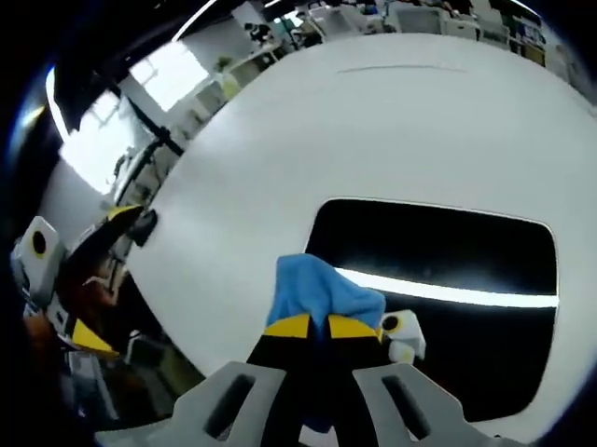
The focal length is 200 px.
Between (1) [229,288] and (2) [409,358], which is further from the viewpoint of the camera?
(1) [229,288]

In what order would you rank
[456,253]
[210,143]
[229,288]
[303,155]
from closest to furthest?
1. [456,253]
2. [229,288]
3. [303,155]
4. [210,143]

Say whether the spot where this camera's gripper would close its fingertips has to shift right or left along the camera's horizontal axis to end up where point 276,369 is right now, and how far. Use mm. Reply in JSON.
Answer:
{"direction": "left", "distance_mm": 23}

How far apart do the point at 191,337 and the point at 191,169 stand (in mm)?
360

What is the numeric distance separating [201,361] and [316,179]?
23.2 cm

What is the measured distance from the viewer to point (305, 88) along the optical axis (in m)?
0.350

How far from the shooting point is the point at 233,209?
0.761 feet

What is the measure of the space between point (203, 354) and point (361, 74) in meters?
0.515

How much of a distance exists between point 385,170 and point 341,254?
0.300 feet

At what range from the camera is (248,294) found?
6.56 inches

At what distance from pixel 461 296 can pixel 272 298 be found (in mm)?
145

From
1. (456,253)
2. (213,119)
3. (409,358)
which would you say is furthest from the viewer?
(213,119)

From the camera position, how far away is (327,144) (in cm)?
22.1

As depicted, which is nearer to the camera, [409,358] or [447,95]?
[409,358]

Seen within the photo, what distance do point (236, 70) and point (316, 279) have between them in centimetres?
398.2

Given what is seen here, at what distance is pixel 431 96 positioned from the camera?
0.199 metres

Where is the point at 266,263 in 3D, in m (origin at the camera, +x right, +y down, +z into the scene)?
(-0.039, 0.032, 0.175)

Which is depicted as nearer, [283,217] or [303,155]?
[283,217]

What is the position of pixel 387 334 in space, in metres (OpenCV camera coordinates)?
(0.047, 0.065, 0.100)

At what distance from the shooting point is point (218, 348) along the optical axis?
15.0 centimetres

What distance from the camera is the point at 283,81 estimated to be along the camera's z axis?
452 millimetres

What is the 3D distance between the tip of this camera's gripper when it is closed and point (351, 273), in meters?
0.031

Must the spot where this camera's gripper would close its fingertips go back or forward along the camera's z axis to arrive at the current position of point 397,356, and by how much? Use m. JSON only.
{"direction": "back", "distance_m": 0.036}

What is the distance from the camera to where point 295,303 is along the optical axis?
11.3cm

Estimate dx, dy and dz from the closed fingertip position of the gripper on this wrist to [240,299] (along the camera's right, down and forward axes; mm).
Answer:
(-76, 11, 40)

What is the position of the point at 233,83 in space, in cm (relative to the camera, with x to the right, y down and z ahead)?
(-135.5, -259.3, 262.3)

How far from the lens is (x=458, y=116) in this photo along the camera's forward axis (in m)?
0.165
